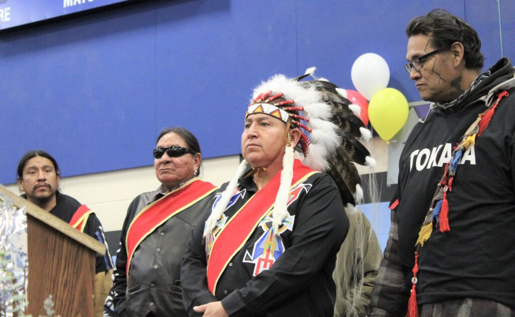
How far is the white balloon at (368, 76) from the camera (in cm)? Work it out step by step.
Edge pixels: (359, 55), (384, 88)
Actual size: about 27.0 cm
Apparent size = sqrt((384 - 359)^2 + (88 - 55)^2) = 41 px
Focal length: about 640 px
Depth = focal length * actual size / apparent size = 640 * 27.0 / 41 = 421.5 cm
